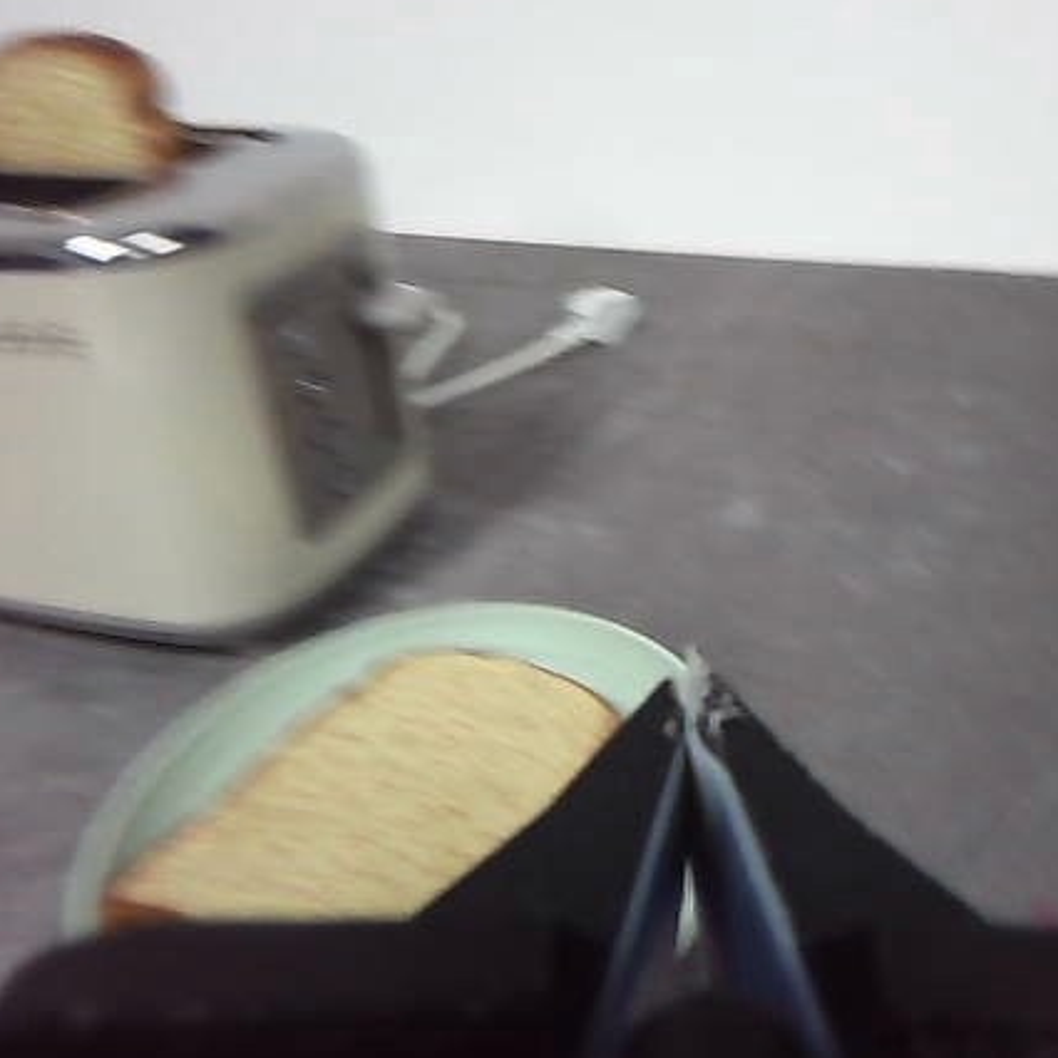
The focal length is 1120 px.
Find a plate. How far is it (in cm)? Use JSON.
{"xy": [202, 753], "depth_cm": 37.9}
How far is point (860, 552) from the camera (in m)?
0.498
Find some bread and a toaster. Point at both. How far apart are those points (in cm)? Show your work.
Bread: at (63, 103), depth ≈ 43.1 cm
Toaster: at (152, 433), depth ≈ 39.5 cm
Gap across the image ≈ 13.9 cm
Depth gap = 43.1 − 39.5 = 3.6 cm
Straight-line distance = √(gap across the image² + depth gap²) = √(13.9² + 3.6²) = 14.4 cm
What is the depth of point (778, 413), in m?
0.614
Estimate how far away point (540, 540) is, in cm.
52.1
